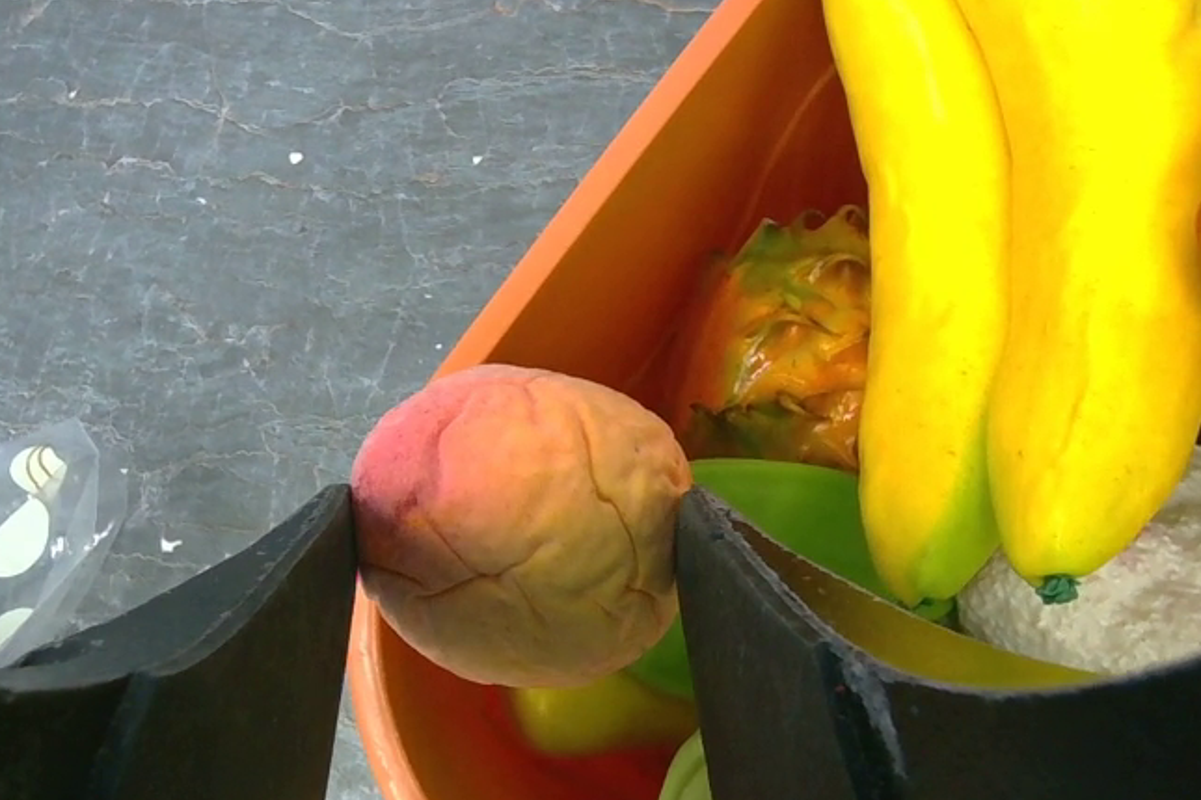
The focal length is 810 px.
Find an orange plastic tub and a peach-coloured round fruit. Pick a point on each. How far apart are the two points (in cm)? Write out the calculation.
Orange plastic tub: pixel (730, 155), depth ~ 21.6 cm
Peach-coloured round fruit: pixel (522, 471), depth ~ 12.9 cm
Difference across the image ~ 9.6 cm
Depth difference = 21.6 - 12.9 = 8.7 cm
Distance = sqrt(difference across the image**2 + depth difference**2) = sqrt(9.6**2 + 8.7**2) = 13.0 cm
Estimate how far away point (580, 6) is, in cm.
40.6
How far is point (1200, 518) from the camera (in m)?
0.168
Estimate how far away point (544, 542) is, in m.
0.127
